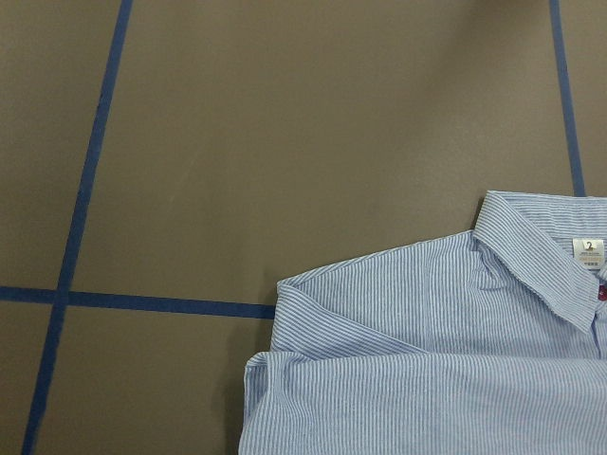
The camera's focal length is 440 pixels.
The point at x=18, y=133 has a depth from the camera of 33 cm.
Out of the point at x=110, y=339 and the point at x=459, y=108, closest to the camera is the point at x=110, y=339.
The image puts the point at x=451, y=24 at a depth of 40 cm.
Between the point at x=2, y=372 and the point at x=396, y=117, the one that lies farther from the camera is the point at x=396, y=117.
